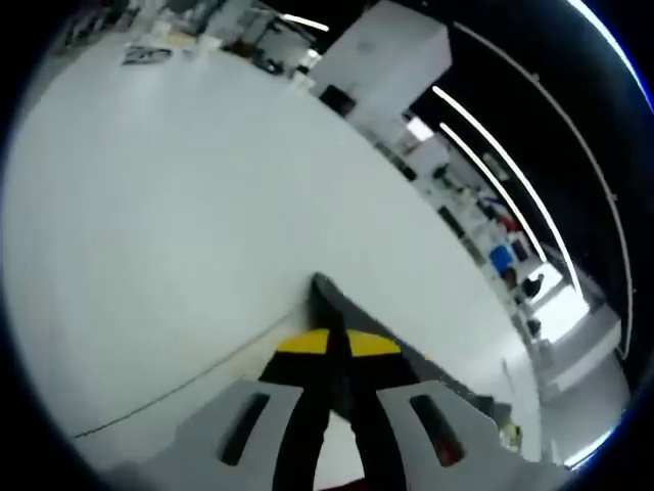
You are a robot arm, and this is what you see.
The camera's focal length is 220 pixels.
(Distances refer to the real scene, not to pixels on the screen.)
The straight-line distance between the point at x=374, y=97 and the point at x=267, y=183 is 2.5 meters.
The point at x=400, y=145 and the grey sleeve located at x=325, y=299 are 2.4 meters apart.
The depth of the point at x=285, y=214 is 0.2 meters.
From where the picture was taken, the point at x=374, y=97 is about 2.1 meters away.
The point at x=491, y=140 lies at roughly 3.5 meters from the camera.
The camera sees the point at x=267, y=183 at a depth of 0.2 meters.
